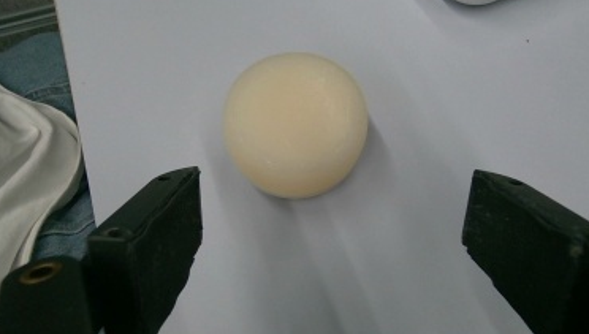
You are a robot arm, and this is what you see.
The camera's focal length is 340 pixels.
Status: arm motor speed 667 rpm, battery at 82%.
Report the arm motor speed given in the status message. 667 rpm
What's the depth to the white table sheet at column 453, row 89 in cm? 19.0 centimetres
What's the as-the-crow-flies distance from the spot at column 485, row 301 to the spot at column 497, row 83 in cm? 11.8 centimetres
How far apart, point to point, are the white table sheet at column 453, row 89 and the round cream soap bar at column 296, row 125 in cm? 10.4 centimetres
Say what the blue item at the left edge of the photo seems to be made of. It seems to be made of denim fabric.
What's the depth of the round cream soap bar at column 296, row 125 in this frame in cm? 14.1 centimetres
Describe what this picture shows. A smooth, round cream-coloured object sits on a white surface between two open black gripper jaws, with blue and white fabric visible at the left.
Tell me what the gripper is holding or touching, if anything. The gripper doesn't appear to be holding or touching anything.
